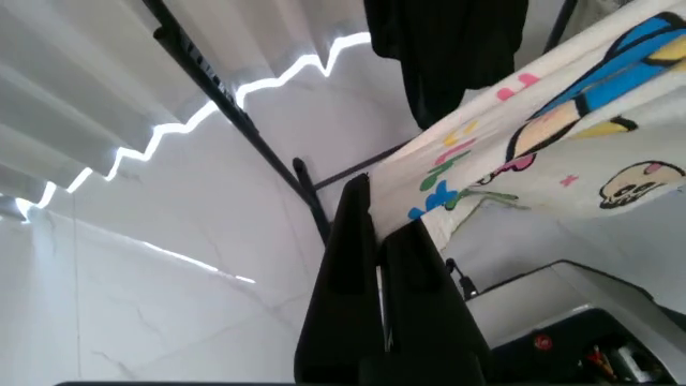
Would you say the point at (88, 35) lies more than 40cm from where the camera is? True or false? true
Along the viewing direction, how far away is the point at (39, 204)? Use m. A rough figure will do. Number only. 1.36
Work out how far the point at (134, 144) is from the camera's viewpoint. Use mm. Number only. 1348
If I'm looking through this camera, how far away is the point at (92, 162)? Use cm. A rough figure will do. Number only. 132
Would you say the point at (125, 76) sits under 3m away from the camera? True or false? true
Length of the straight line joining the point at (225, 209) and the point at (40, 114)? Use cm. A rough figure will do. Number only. 66
